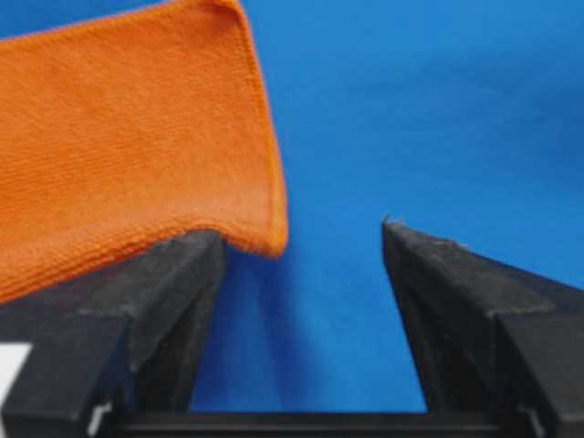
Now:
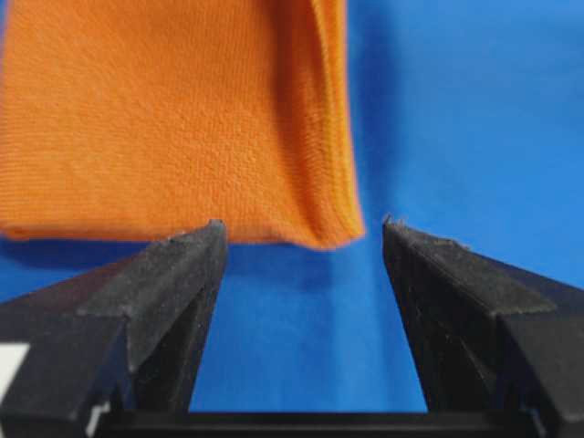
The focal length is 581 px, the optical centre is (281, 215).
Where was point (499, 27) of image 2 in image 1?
[399, 72]
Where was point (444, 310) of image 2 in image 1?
on the gripper
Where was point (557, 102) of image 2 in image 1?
[482, 151]
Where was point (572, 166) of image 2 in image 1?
[511, 228]
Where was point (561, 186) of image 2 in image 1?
[501, 256]
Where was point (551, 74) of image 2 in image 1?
[471, 117]
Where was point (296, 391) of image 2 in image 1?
out of view
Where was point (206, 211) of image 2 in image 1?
hidden
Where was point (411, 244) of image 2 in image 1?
on the gripper
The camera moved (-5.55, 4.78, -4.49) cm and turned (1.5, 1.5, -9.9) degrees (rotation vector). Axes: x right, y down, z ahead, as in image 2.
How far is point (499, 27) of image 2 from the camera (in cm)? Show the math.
Match in image 1: (399, 72)
Lens distortion: small
With the camera's turn undone = (399, 72) rotated by (-1.5, -1.5, 9.9) degrees = (404, 109)
Shift in x = 404 − 499 = -95 px
Pixels from centre = 404 − 281 = 123 px
Depth = (focal length × move right − pixels from centre × move ahead) ÷ shift = (581 × (-5.55) − 123 × (-4.49)) ÷ (-95) = (-3224.55 − (-552.27)) ÷ (-95) = -2672.28 ÷ (-95) = 28.1 cm
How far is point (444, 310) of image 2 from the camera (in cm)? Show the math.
Match in image 1: it moves with the camera, so can't triangulate
Depth ≈ 10.7 cm
